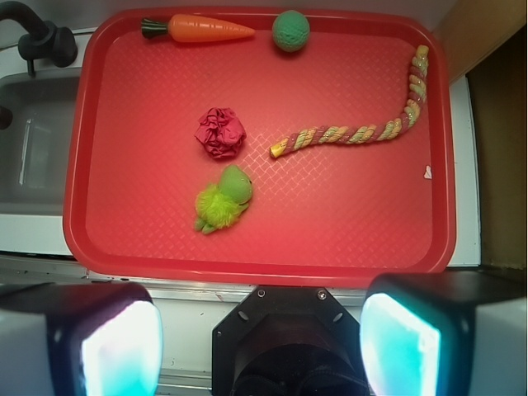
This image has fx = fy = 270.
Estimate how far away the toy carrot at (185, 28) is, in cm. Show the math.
Real size ≈ 13.1 cm
Edges: (141, 25), (254, 33)
Size in pixels = √((254 − 141)² + (33 − 25)²) = 113 px
Depth = focal length × real size / size in pixels = 270 × 13.1 / 113 = 31.3 cm
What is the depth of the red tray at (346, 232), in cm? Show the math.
Real size ≈ 40.9 cm
Edges: (73, 139), (452, 153)
Size in pixels = √((452 − 73)² + (153 − 139)²) = 379 px
Depth = focal length × real size / size in pixels = 270 × 40.9 / 379 = 29.1 cm
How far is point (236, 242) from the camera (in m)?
0.285
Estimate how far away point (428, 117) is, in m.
0.292
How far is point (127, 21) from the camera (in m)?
0.305
